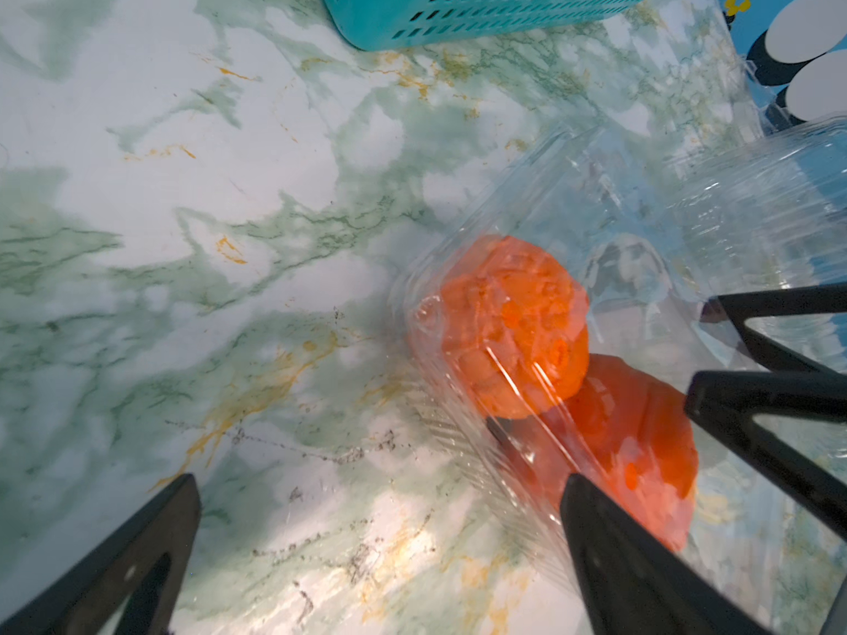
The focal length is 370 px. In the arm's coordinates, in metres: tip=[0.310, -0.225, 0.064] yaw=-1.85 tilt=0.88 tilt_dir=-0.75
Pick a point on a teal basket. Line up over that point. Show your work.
Teal basket: pixel (390, 11)
Where the gripper would land: (306, 465)
Gap right in the image ≈ 0.015 m
Gap up in the image ≈ 0.174 m
Image right, in the arm's axes = (cos(yaw), sin(yaw)) = (cos(-1.85), sin(-1.85)) = (-0.276, -0.961)
Image up, in the arm's axes = (-sin(yaw), cos(yaw)) = (0.961, -0.276)
Move = gap right × image right + gap up × image up = 0.015 × (-0.276, -0.961) + 0.174 × (0.961, -0.276) = (0.163, -0.062) m
Goal = tip + move = (0.310, -0.225) + (0.163, -0.062) = (0.473, -0.287) m
Distance to move = √(0.163² + (-0.062)²) = 0.174 m
Lined up before moving (within 0.02 m)? 0.174 ≥ 0.02, so no
